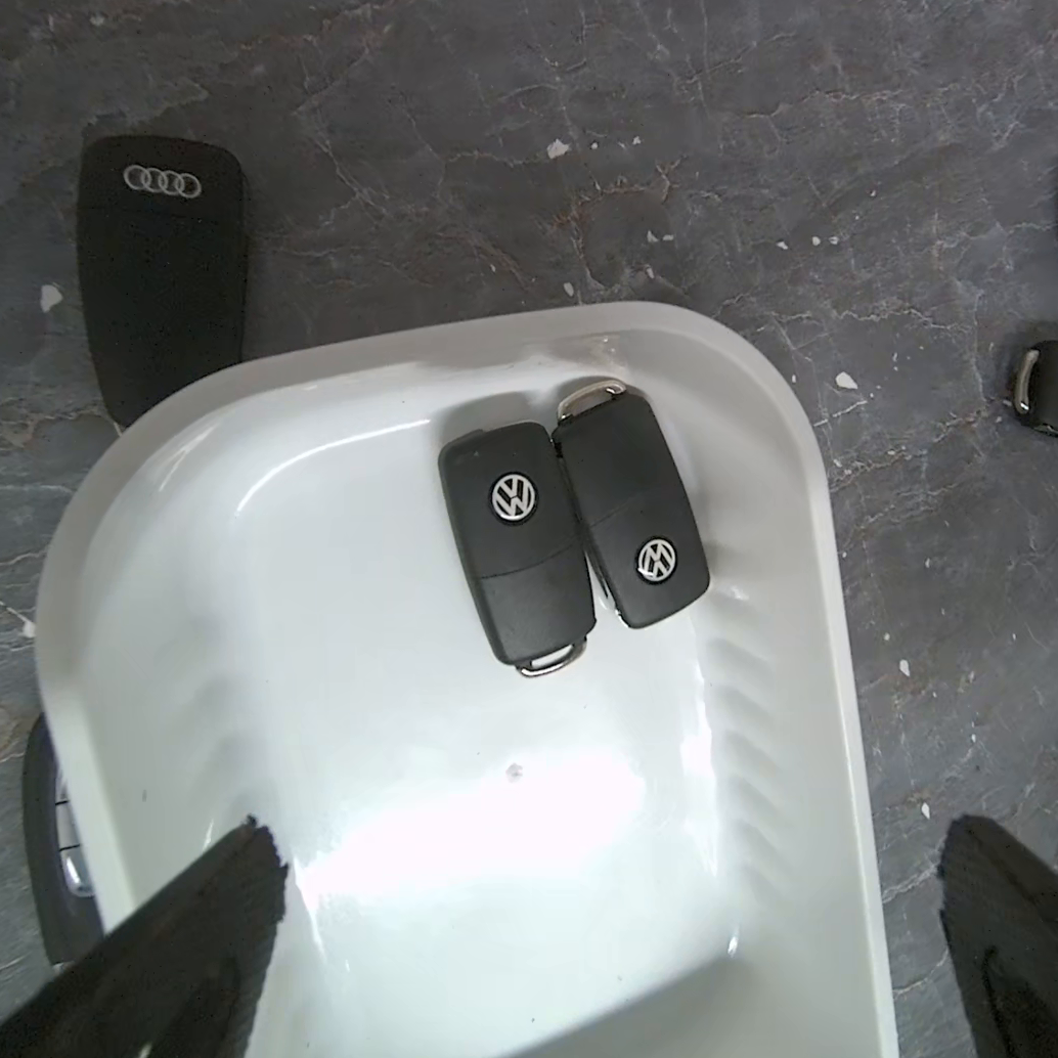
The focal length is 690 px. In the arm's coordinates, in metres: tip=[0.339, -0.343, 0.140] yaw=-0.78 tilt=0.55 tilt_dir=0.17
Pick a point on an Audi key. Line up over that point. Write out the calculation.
Audi key: at (163, 266)
Where the gripper would land: (479, 648)
Gap right in the image ≈ -0.076 m
Gap up in the image ≈ 0.095 m
Image right, in the arm's axes = (cos(yaw), sin(yaw)) = (cos(-0.78), sin(-0.78)) = (0.711, -0.703)
Image up, in the arm's axes = (-sin(yaw), cos(yaw)) = (0.703, 0.711)
Move = gap right × image right + gap up × image up = -0.076 × (0.711, -0.703) + 0.095 × (0.703, 0.711) = (0.013, 0.121) m
New position = tip + move = (0.339, -0.343) + (0.013, 0.121) = (0.352, -0.222) m
Length of the move = √(0.013² + 0.121²) = 0.122 m
Lined up to begin with (within 0.02 m)? 0.122 ≥ 0.02, so no
